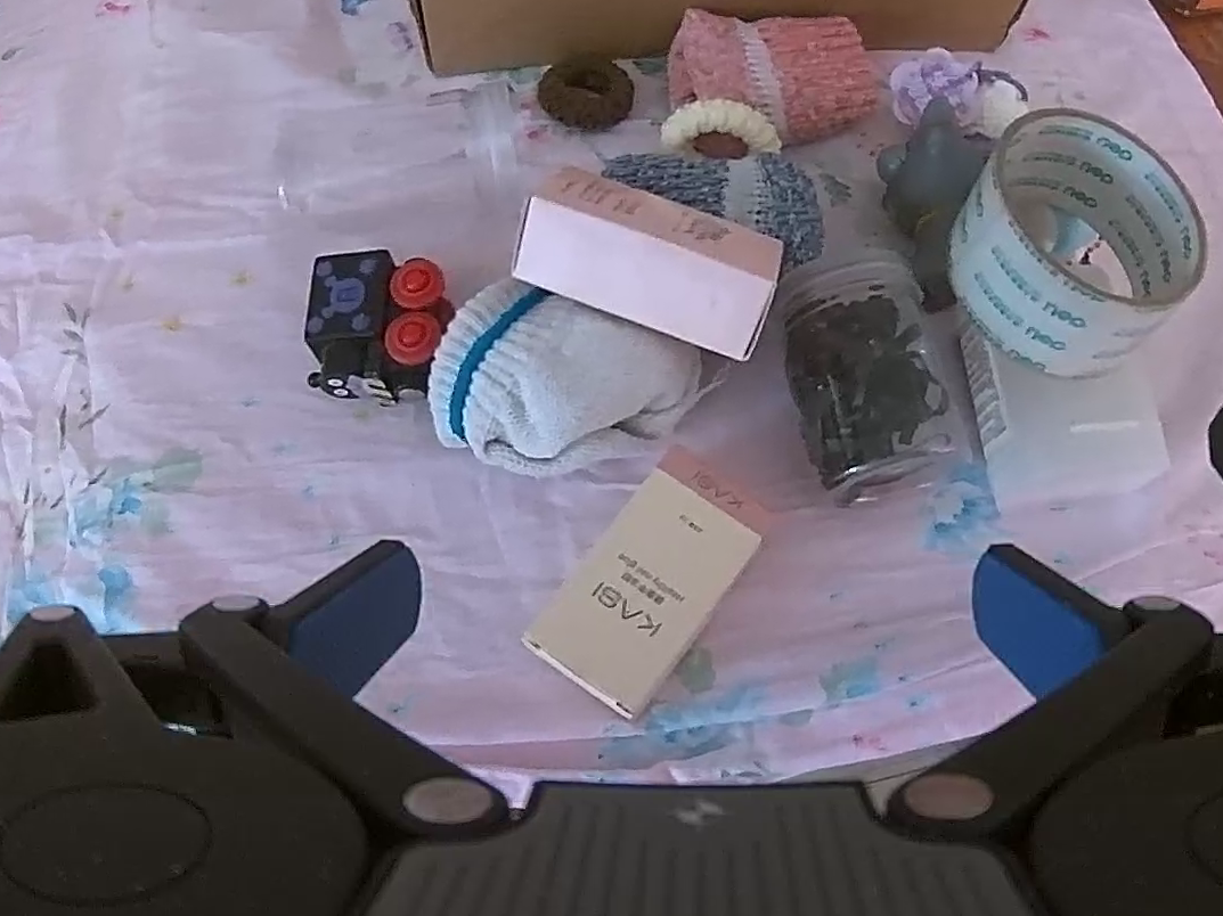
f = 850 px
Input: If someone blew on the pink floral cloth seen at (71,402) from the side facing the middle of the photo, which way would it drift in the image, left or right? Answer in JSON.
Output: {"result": "left"}
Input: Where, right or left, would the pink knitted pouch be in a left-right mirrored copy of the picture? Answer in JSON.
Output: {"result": "left"}
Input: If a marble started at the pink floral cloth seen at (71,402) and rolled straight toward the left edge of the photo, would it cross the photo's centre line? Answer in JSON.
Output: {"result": "no"}
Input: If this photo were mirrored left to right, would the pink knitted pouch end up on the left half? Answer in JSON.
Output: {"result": "yes"}
